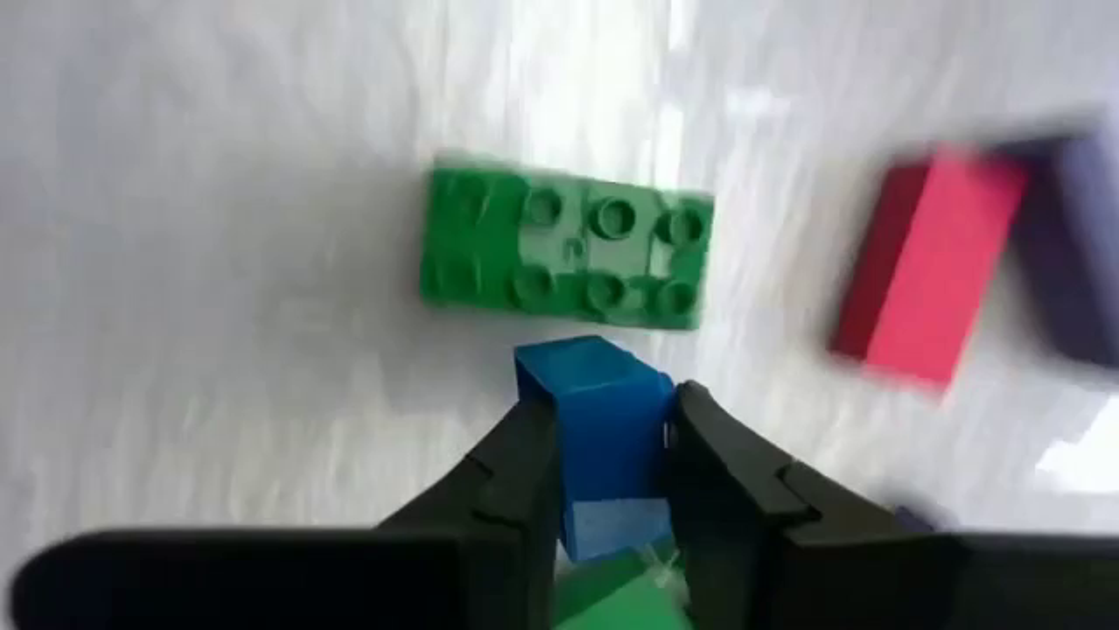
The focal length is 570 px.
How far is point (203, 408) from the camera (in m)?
0.134
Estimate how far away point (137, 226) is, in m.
0.125
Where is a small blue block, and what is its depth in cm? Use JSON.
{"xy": [595, 429], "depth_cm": 9.2}
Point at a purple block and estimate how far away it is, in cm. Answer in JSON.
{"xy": [1076, 245], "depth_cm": 15.1}
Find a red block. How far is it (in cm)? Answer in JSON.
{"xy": [929, 263], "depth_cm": 14.7}
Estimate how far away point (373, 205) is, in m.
0.134
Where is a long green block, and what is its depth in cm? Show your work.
Position in the image: (567, 245)
Edges: (425, 226), (704, 260)
Apparent span = sqrt((704 - 425)^2 + (260 - 226)^2) = 281 px
Actual span ≈ 6.1 cm
Depth = focal length * actual span / apparent span = 570 * 6.1 / 281 = 12.4 cm
